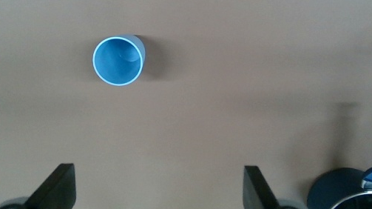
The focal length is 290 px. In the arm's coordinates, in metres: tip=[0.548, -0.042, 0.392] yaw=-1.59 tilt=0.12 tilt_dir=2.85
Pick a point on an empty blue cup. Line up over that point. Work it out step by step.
Empty blue cup: pixel (118, 59)
Spot straight below the gripper: (179, 51)
Error right in the picture ≈ -0.113 m
Error up in the picture ≈ -0.011 m
Picture right, in the arm's axes = (cos(yaw), sin(yaw)) = (cos(-1.59), sin(-1.59)) = (-0.019, -1.000)
Picture up, in the arm's axes = (-sin(yaw), cos(yaw)) = (1.000, -0.019)
Move = error right · picture right + error up · picture up = -0.113 · (-0.019, -1.000) + (-0.011) · (1.000, -0.019) = (-0.009, 0.113) m
Target = tip + move = (0.548, -0.042) + (-0.009, 0.113) = (0.539, 0.071) m
Distance to move = √((-0.009)² + 0.113²) = 0.113 m
Already lined up (within 0.02 m)? 0.113 ≥ 0.02, so no
